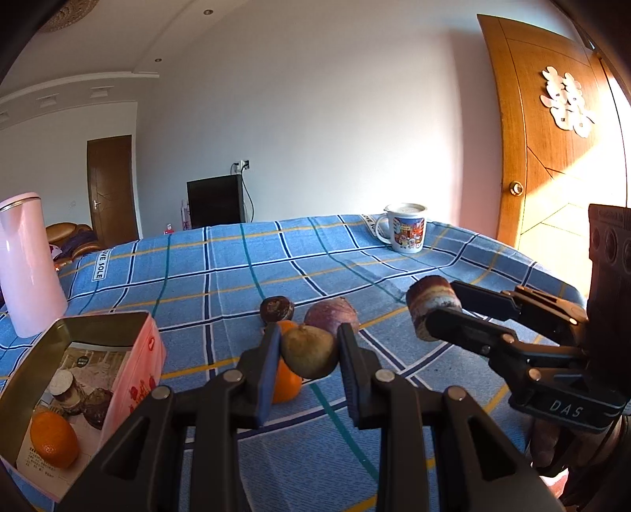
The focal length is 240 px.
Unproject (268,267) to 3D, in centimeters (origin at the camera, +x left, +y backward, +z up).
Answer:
(7.1, -42.4, 0.4)

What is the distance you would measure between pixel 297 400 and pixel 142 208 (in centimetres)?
436.8

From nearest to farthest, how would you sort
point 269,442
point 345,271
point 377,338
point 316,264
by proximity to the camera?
point 269,442 → point 377,338 → point 345,271 → point 316,264

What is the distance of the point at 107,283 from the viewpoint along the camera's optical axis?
33.0 centimetres

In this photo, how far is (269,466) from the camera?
4.30 inches

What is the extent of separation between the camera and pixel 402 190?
1165 mm

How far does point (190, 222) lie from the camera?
219.3 centimetres

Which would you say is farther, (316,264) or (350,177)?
(350,177)

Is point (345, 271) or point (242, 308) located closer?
point (242, 308)

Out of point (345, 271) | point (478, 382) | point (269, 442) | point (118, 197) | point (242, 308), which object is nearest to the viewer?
point (269, 442)

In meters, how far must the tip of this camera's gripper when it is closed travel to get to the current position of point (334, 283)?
0.233

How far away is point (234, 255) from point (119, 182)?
4316 millimetres

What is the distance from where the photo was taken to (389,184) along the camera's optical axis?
1191 millimetres

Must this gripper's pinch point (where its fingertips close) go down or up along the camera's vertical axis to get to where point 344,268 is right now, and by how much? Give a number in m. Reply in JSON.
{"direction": "up", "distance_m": 0.037}

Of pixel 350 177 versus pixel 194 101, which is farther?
pixel 194 101

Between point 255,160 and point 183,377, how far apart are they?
5.726 ft

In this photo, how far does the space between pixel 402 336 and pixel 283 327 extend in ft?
0.407

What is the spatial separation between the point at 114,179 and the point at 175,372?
452.5 centimetres

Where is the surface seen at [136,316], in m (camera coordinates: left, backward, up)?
(0.169, -0.190, -0.046)

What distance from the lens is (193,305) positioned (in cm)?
29.7

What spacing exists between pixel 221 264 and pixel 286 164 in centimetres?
129.6

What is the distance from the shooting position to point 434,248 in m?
0.490

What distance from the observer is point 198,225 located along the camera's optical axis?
2.013 m

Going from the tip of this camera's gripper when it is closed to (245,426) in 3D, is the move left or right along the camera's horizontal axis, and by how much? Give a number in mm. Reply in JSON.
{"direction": "left", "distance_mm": 20}

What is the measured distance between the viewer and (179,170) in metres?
2.301

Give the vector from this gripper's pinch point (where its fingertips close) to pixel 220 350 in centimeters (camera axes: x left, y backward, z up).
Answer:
(8.6, -8.4, -4.4)

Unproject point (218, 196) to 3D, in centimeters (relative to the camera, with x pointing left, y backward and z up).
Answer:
(70.1, -172.2, 56.7)
